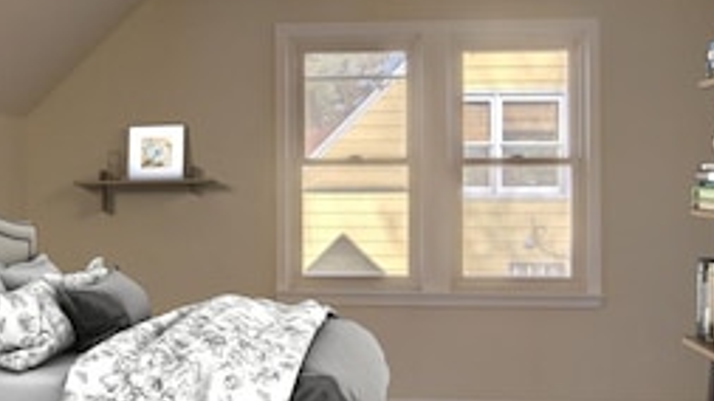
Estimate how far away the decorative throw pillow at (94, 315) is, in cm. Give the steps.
Endpoints: (65, 286), (87, 350)
Physical size ≈ 29.6 cm
Size in pixels = √((87 - 65)² + (350 - 286)²) = 68 px
Focal length ≈ 1000 px
Depth = focal length · physical size / size in pixels = 1000 · 29.6 / 68 = 435.3 cm
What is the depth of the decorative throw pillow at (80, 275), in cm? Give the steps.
Endpoints: (44, 284), (106, 263)
Physical size ≈ 30.9 cm
Size in pixels = √((106 - 44)² + (284 - 263)²) = 65 px
Depth = focal length · physical size / size in pixels = 1000 · 30.9 / 65 = 475.4 cm
